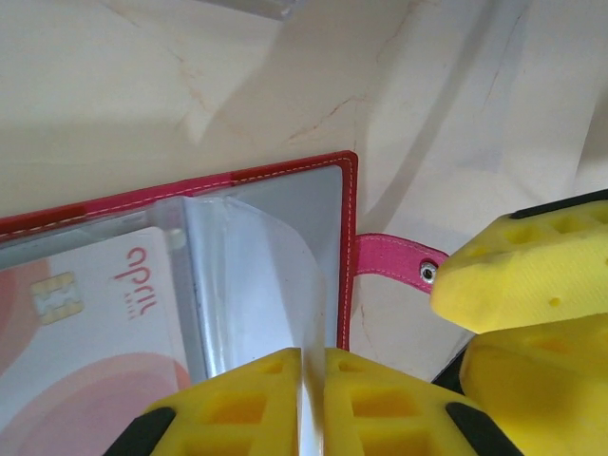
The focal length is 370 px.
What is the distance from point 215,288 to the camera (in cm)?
11.7

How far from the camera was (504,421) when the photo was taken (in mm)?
73

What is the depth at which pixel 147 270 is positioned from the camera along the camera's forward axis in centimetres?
9.9

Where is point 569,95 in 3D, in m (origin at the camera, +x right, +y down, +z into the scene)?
(0.251, -0.125, 0.350)

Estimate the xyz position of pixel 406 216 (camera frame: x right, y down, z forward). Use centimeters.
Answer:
(5.5, -0.6, 20.1)

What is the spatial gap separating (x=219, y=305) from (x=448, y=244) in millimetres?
182

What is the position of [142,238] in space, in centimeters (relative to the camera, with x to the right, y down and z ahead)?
(-4.2, 0.3, 9.6)

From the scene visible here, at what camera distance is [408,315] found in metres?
0.240

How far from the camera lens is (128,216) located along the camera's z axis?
3.80 inches

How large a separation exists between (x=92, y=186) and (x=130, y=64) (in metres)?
0.031

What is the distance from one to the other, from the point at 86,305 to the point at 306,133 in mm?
87

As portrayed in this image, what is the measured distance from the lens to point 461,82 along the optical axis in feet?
0.659

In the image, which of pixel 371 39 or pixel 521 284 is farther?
pixel 371 39

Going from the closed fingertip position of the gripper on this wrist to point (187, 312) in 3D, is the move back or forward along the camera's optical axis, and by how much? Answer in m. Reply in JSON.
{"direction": "forward", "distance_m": 0.018}

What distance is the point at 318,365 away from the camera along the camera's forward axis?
8.4cm

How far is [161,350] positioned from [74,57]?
0.079 metres

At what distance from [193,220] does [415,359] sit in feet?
0.726

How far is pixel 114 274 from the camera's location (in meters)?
0.093

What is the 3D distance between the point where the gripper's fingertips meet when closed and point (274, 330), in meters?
0.045

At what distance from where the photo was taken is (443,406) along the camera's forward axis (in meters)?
0.063

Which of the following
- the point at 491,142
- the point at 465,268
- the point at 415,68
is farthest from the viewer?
the point at 491,142

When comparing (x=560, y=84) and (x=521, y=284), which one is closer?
(x=521, y=284)

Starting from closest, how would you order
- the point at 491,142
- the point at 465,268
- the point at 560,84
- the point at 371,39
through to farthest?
1. the point at 465,268
2. the point at 371,39
3. the point at 491,142
4. the point at 560,84

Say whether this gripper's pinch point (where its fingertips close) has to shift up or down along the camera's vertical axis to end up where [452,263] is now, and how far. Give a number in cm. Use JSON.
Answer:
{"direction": "up", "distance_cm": 2.5}

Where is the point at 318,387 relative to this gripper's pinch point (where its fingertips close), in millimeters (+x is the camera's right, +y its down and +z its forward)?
(2, 0, -13)

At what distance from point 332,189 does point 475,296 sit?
6.3 centimetres

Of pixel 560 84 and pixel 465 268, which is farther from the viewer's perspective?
pixel 560 84
